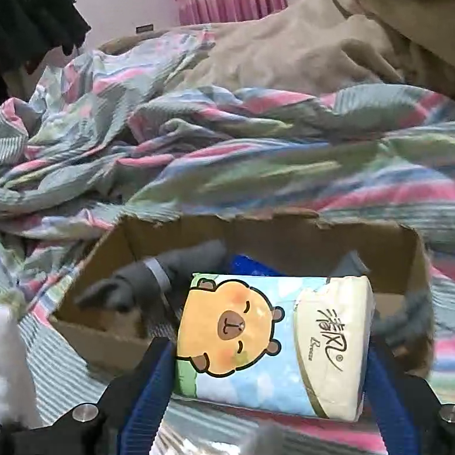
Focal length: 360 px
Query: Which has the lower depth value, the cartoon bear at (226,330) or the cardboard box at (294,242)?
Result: cartoon bear
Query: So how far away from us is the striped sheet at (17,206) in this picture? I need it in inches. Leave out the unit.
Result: 14.4
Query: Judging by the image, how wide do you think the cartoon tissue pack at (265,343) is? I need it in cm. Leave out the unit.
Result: 4.3
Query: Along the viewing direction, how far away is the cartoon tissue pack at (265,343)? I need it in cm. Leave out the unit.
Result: 10.9
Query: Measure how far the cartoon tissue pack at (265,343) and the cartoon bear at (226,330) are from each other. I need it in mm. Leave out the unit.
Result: 14
